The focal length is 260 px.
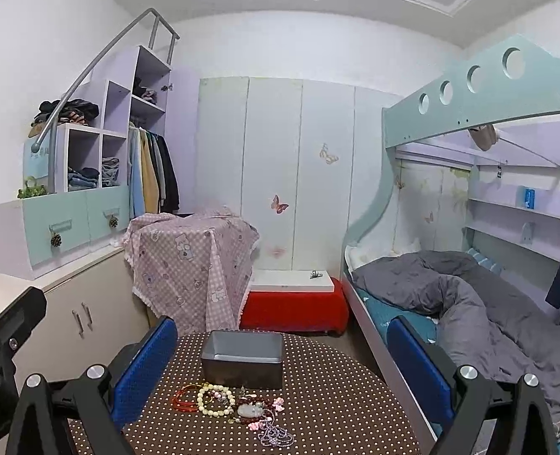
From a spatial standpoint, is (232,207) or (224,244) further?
(232,207)

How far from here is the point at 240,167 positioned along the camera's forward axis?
184.5cm

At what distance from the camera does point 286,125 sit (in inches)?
70.54

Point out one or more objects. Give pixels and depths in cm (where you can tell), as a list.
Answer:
- cream bead bracelet (217, 399)
- red bangle (183, 399)
- round brown polka-dot table (324, 454): 25.8 cm
- empty grey rectangular box (242, 364): 39.1 cm
- purple beaded strand (278, 435)
- grey duvet (492, 307): 92.7 cm

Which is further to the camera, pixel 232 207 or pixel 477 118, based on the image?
pixel 232 207

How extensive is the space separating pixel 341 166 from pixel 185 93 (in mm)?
1281

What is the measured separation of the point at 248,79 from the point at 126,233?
1390mm

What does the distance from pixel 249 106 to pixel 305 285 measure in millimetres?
1334

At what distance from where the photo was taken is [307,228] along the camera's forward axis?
6.305 ft

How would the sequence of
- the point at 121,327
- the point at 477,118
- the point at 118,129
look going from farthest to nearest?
the point at 118,129 > the point at 121,327 > the point at 477,118

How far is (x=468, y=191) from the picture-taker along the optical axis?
5.990 ft

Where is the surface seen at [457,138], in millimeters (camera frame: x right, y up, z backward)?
(1474, 771, -1707)

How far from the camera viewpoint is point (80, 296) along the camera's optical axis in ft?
2.514

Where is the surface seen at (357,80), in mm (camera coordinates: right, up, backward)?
(599, 1152, -1729)

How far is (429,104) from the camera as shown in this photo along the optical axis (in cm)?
108.0

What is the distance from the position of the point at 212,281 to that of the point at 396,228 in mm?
1455

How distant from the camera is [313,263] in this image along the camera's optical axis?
77.39 inches

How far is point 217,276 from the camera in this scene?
3.808 ft
